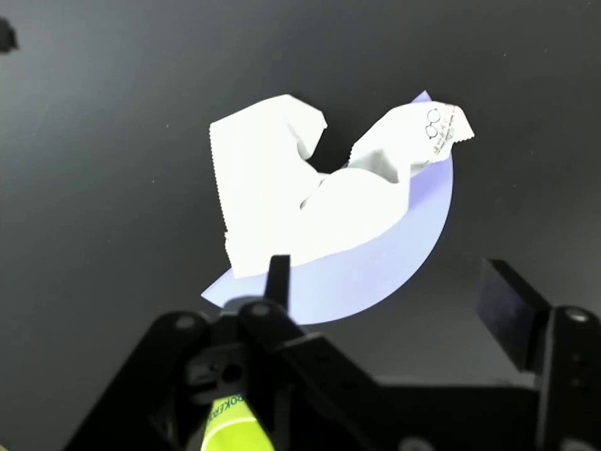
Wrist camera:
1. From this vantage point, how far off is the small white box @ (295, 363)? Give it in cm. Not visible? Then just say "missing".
missing
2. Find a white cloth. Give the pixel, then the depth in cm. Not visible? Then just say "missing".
(302, 206), 38.9 cm
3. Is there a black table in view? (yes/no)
Yes
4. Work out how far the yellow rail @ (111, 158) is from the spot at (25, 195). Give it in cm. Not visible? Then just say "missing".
missing
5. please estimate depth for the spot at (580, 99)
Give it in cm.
I'd estimate 35.3 cm.
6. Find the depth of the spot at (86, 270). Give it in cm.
42.4 cm or so.
